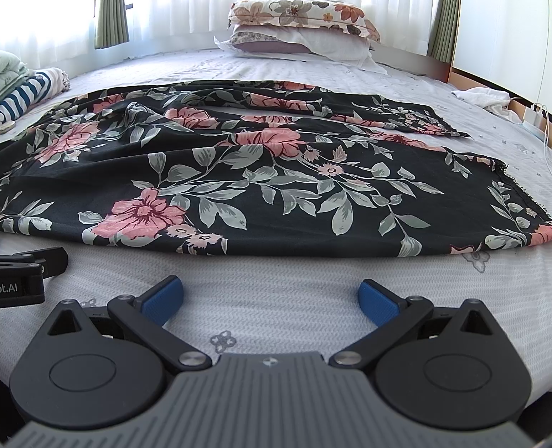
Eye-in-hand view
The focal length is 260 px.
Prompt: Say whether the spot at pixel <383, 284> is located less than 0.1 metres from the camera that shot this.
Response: no

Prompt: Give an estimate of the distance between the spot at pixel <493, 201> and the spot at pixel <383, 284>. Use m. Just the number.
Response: 0.215

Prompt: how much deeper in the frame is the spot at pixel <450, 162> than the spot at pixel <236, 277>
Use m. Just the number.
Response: 0.150

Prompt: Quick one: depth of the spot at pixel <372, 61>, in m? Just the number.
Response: 1.036

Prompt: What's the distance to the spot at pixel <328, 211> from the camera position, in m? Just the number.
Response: 0.196

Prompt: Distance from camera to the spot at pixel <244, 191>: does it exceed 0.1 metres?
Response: yes

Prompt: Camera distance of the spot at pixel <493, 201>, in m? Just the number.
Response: 0.231

